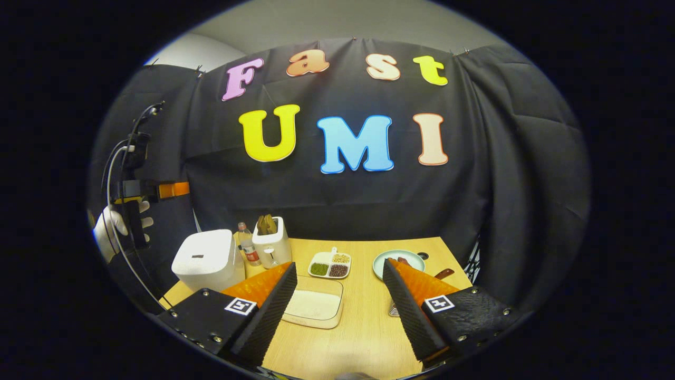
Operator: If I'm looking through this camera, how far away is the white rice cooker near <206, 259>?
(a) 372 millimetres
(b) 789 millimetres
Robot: a
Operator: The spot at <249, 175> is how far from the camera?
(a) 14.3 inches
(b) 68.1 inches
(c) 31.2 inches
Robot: c
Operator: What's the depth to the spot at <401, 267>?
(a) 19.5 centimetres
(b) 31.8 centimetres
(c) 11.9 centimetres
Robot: c
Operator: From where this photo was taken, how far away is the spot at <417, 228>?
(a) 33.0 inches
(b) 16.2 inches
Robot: a
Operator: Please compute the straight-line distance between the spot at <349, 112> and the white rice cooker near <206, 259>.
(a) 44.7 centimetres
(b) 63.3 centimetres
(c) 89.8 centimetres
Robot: c
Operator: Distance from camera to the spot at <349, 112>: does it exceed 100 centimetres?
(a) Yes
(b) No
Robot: b
